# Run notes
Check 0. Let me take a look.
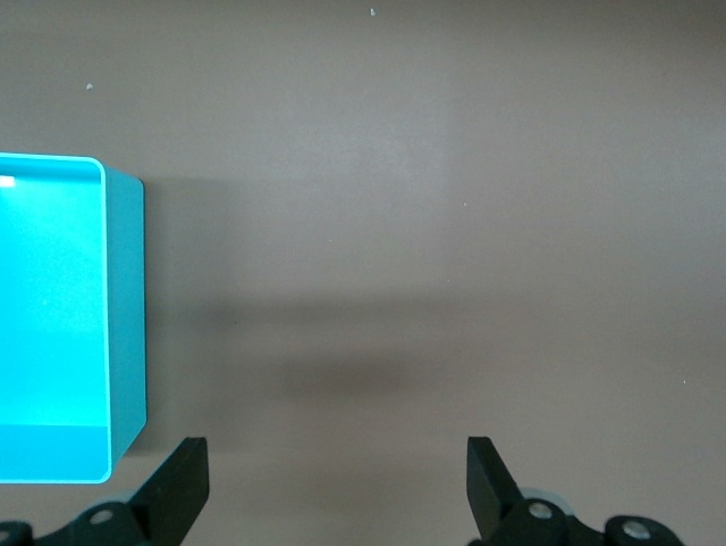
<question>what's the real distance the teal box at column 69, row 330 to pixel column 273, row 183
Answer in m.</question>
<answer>0.299 m</answer>
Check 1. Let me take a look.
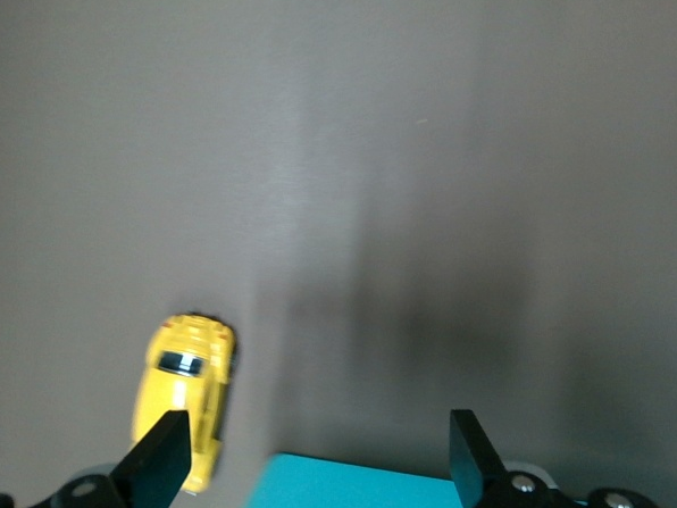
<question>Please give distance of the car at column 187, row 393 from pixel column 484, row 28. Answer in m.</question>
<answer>0.266 m</answer>
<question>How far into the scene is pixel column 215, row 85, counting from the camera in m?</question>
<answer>0.256 m</answer>
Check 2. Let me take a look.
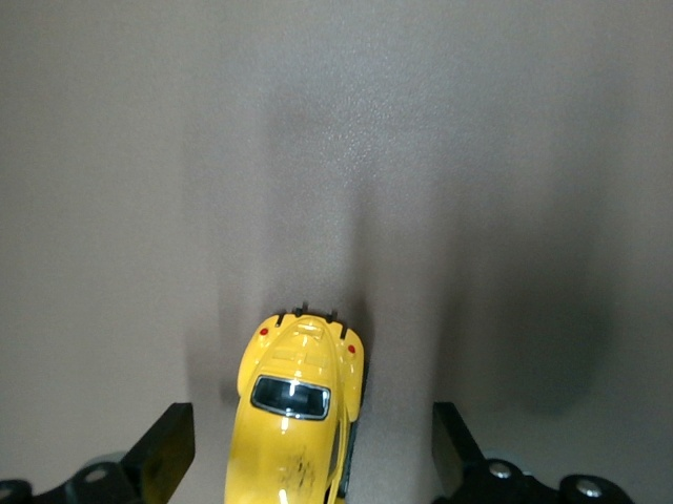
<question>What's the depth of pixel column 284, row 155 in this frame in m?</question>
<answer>0.148 m</answer>
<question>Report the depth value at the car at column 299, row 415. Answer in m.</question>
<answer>0.134 m</answer>
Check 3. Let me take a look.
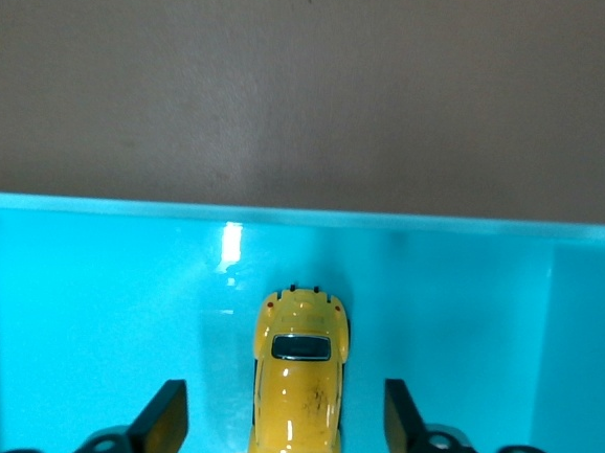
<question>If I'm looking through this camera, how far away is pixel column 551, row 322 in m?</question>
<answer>0.198 m</answer>
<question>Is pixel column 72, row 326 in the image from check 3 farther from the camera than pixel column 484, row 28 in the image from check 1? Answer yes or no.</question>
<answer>no</answer>
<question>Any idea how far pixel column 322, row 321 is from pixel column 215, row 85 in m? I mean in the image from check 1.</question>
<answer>0.152 m</answer>
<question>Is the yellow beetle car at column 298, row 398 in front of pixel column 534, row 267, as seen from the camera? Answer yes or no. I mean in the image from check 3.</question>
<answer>yes</answer>
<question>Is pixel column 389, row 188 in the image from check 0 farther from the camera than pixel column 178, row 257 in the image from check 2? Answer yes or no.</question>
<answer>yes</answer>
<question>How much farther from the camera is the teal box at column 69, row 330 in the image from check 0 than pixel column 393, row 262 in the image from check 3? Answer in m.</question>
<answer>0.316 m</answer>
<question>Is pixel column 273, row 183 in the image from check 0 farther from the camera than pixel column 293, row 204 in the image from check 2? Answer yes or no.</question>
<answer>yes</answer>
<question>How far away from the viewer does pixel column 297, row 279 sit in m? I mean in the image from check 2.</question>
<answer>0.155 m</answer>
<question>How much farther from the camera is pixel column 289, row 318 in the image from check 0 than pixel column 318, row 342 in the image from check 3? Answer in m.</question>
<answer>0.367 m</answer>
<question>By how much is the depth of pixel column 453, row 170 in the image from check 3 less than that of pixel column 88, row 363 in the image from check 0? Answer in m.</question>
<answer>0.325 m</answer>
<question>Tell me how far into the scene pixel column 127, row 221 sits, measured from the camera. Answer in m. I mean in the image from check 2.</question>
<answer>0.162 m</answer>
